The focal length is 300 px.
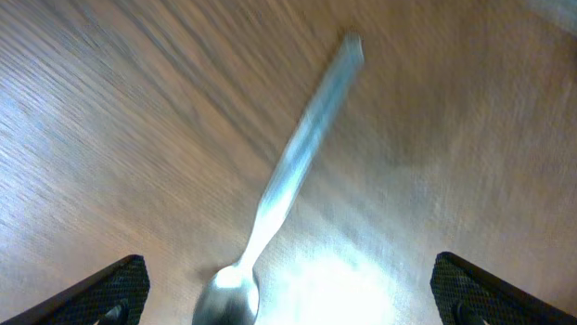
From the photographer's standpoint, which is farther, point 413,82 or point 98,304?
point 413,82

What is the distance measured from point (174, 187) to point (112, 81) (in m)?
0.042

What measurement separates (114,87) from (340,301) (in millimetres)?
127

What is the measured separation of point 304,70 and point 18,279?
0.159 m

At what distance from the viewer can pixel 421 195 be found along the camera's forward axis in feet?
0.376

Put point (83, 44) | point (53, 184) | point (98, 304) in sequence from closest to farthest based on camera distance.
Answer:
1. point (98, 304)
2. point (83, 44)
3. point (53, 184)

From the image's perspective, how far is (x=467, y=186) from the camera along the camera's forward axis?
0.368 ft

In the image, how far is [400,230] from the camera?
0.398 feet

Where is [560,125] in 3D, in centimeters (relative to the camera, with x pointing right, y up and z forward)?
(9.4, 1.3, 10.2)

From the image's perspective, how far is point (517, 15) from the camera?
0.289ft

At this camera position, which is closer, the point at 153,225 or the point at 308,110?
the point at 308,110

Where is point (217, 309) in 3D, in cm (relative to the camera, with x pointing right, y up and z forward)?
(-3.2, -6.7, 13.7)

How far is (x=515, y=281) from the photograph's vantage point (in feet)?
0.431

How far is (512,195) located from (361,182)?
2.32 inches

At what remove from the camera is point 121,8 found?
0.298ft

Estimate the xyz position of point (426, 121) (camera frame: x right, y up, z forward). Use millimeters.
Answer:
(47, 14, 102)

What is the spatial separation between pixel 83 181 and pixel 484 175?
0.152 metres

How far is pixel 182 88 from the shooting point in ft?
0.329

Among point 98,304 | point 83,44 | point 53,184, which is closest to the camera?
point 98,304

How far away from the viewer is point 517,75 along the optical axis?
9.5 cm

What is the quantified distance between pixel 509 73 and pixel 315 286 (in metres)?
0.111

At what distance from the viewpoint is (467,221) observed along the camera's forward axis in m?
0.119

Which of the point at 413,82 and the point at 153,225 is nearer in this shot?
the point at 413,82
